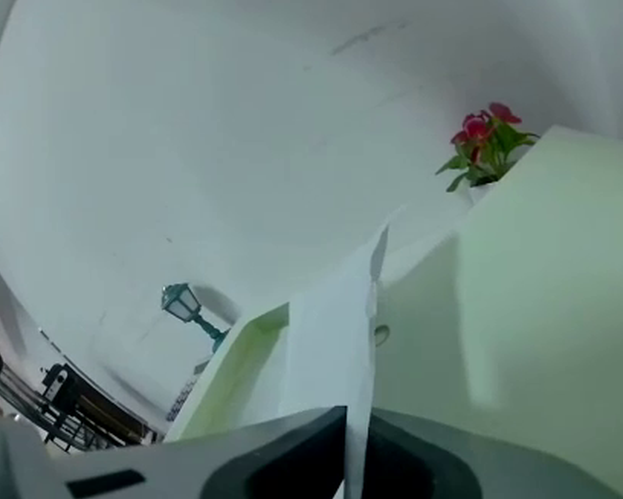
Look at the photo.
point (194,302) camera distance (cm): 47.0
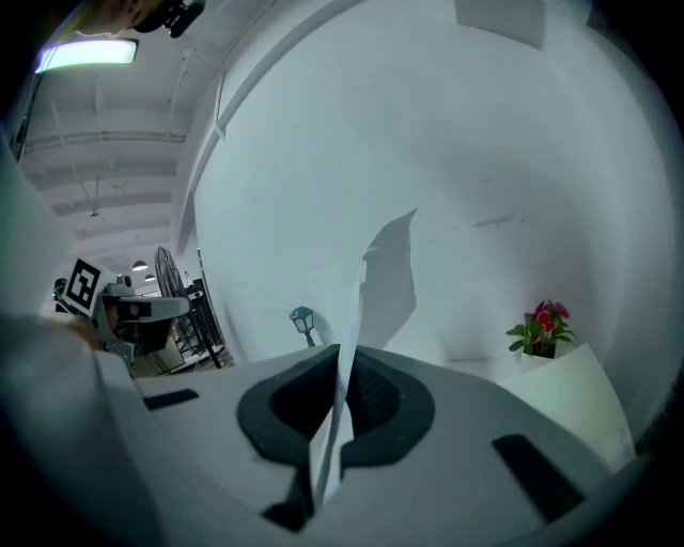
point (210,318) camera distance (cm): 235.2
